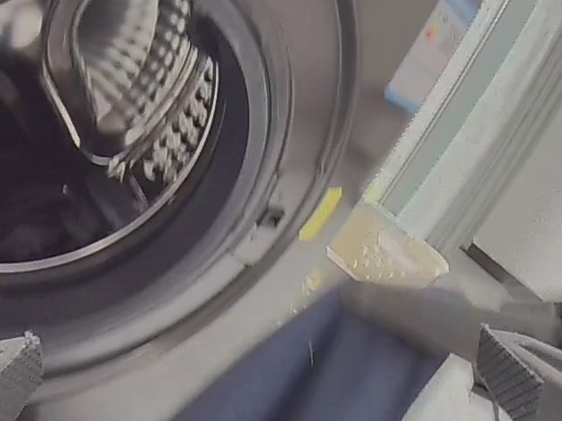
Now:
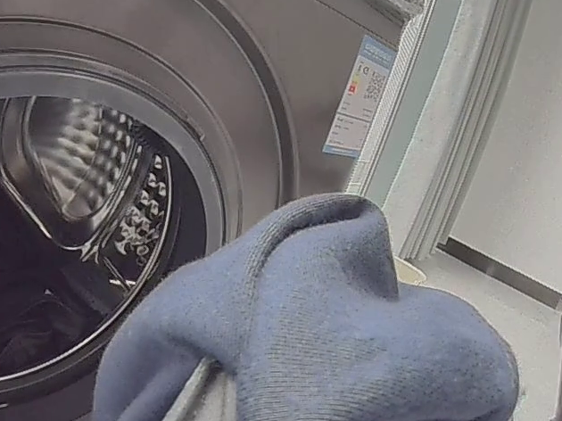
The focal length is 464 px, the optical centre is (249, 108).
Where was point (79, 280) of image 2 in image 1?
[100, 191]
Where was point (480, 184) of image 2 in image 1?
[515, 195]
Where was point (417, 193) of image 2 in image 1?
[451, 189]
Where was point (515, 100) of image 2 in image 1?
out of view
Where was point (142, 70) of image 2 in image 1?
out of view
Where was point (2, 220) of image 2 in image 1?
[34, 117]
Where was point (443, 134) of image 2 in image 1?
[490, 135]
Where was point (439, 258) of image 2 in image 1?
[460, 258]
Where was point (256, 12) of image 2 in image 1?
out of view
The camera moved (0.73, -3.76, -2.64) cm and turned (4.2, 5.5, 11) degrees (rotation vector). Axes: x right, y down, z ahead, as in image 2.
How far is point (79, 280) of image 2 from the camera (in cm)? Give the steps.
Match in image 1: (100, 191)
Lens distortion: too large to triangulate
Depth ≈ 44.3 cm
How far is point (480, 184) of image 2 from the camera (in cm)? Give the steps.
Match in image 1: (515, 195)
Lens distortion: too large to triangulate
Depth ≈ 227.8 cm
